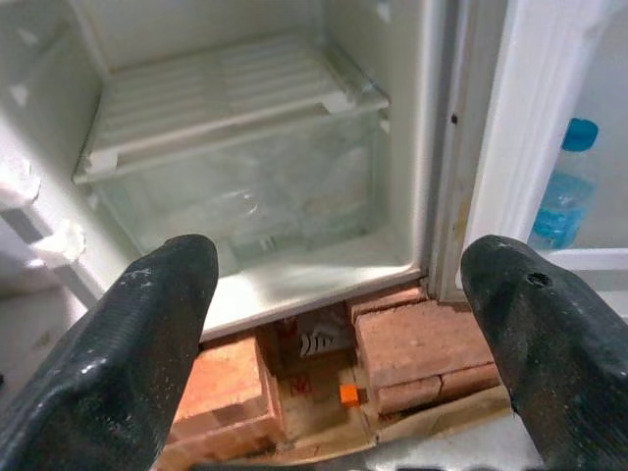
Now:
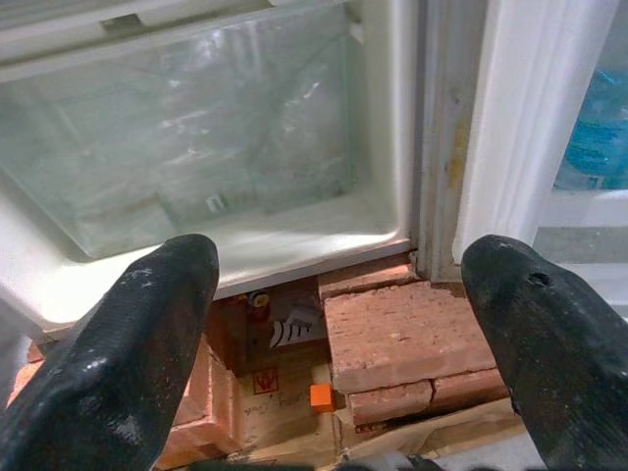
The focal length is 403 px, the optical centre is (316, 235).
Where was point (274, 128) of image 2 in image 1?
[318, 189]
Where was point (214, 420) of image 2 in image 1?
[273, 415]
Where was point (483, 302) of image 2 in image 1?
on the gripper
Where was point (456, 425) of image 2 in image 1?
[459, 409]
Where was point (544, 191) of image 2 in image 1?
hidden
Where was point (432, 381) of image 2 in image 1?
[440, 376]
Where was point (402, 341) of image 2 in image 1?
[419, 347]
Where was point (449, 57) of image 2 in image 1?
[456, 162]
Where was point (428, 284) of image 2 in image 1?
[435, 302]
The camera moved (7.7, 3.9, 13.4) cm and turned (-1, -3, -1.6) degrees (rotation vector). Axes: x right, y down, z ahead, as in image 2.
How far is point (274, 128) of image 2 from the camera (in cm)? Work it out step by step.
Same point in image 1: (318, 189)
Lens distortion: small
With the camera's turn undone = (318, 189) rotated by (1, 3, 1.6) degrees = (341, 182)
Shift in x = 341 - 274 = 67 px
Pixels from centre = 341 - 316 = 25 px
Depth = (focal length * move right - pixels from centre * move ahead) / shift = (403 * 7.7 - 25 * 13.4) / 67 = (3103.1 - 335) / 67 = 2768.1 / 67 = 41.3 cm
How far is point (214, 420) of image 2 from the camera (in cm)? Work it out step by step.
Same point in image 1: (273, 415)
Lens distortion: small
With the camera's turn undone = (273, 415) rotated by (1, 3, 1.6) degrees = (290, 405)
Shift in x = 290 - 214 = 76 px
Pixels from centre = 290 - 316 = -26 px
Depth = (focal length * move right - pixels from centre * move ahead) / shift = (403 * 7.7 - (-26) * 13.4) / 76 = (3103.1 - (-348.4)) / 76 = 3451.5 / 76 = 45.4 cm
